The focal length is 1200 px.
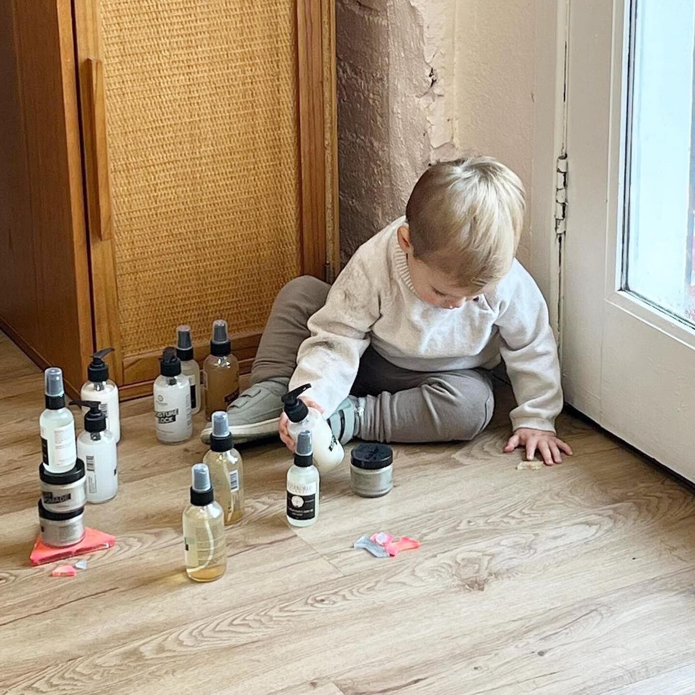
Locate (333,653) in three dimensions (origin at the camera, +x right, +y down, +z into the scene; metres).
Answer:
(-0.02, 0.39, 1.54)

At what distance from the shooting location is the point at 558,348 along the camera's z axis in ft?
7.14

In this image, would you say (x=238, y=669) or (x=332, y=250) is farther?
(x=332, y=250)

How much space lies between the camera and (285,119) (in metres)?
2.24

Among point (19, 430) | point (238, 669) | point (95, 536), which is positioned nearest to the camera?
point (238, 669)

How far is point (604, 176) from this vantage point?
196 cm

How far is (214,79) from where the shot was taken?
2.14 meters

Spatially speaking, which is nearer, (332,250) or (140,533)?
(140,533)

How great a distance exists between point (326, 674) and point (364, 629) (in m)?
0.10

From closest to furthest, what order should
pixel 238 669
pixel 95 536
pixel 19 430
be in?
1. pixel 238 669
2. pixel 95 536
3. pixel 19 430

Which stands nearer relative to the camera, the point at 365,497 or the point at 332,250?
the point at 365,497

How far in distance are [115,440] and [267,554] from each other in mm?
365

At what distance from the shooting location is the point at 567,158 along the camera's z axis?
204 centimetres

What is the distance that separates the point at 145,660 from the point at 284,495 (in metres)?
0.45

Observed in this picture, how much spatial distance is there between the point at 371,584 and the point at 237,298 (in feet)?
2.64

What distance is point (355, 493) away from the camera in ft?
6.30

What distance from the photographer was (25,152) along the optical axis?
225 cm

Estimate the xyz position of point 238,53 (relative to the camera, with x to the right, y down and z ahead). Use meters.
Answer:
(-0.19, -0.53, 2.15)

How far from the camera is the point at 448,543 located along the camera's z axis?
5.84 feet

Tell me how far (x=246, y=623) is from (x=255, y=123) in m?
0.99

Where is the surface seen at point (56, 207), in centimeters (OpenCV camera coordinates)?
(-52, -25, 215)

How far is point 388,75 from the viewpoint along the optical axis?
7.60ft

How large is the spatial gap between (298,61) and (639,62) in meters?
0.65
